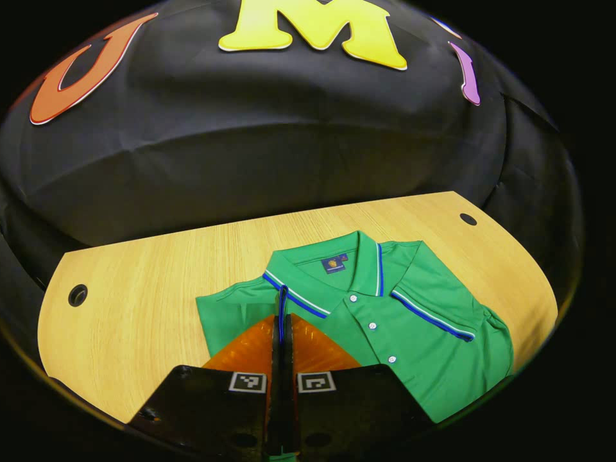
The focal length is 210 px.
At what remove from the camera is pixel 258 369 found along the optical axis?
0.239 feet

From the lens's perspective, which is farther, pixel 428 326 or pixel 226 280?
pixel 226 280

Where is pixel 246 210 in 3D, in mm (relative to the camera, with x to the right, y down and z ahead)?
(-108, -41, 350)

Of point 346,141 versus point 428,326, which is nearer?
point 428,326

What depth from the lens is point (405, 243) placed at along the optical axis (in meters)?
0.312

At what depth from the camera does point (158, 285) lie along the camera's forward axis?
8.53 inches

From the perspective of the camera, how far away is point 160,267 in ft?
0.802

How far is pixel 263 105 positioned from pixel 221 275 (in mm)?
280

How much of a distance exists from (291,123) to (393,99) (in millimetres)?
212

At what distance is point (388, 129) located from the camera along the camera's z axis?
0.332m

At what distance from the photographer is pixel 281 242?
0.310 meters

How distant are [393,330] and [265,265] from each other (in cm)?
18.8

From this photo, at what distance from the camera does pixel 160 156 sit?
8.98 inches

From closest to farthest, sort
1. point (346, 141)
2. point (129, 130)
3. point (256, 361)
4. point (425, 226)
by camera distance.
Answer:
point (256, 361) → point (129, 130) → point (346, 141) → point (425, 226)

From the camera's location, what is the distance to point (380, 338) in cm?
18.3

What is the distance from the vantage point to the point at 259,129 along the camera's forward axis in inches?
10.40

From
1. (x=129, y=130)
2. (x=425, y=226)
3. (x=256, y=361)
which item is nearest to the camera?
(x=256, y=361)

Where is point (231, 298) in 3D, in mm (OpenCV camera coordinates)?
(-88, 91, 218)

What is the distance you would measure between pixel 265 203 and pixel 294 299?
20.6cm

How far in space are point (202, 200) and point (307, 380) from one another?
325mm

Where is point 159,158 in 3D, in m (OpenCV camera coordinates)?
(-0.217, -0.126, 0.230)

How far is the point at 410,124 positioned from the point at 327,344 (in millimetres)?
449
